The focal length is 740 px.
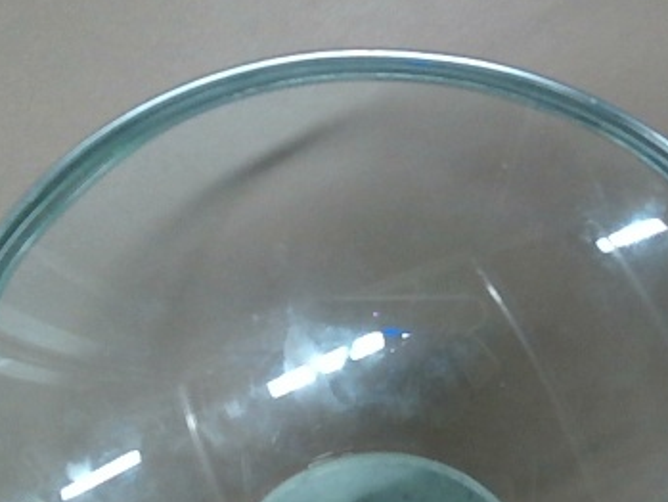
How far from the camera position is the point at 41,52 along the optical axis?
0.278 meters

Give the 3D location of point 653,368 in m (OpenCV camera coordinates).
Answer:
(0.113, 0.041, 0.248)

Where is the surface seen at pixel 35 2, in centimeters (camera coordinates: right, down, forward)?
(-10.1, -8.4, 27.5)

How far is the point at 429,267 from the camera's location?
25.6cm

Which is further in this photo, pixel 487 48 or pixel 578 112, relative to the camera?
pixel 487 48

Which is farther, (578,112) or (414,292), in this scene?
(414,292)

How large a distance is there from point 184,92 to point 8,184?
13.7 cm

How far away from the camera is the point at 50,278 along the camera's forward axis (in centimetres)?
24.2

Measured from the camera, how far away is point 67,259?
0.248m

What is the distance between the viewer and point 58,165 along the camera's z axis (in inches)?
7.28

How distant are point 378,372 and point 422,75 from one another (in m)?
0.120

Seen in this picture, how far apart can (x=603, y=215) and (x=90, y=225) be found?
0.169 m

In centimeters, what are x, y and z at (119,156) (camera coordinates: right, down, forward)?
(-5.0, -2.2, 18.6)

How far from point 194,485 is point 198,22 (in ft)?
0.530

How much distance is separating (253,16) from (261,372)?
12.3 centimetres

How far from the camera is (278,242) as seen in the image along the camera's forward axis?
25.8 centimetres

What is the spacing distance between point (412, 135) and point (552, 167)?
0.157ft

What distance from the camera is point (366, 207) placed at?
0.255 metres

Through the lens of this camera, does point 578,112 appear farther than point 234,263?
No

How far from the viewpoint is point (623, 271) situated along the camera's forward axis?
24.5 cm

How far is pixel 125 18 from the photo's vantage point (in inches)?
10.75
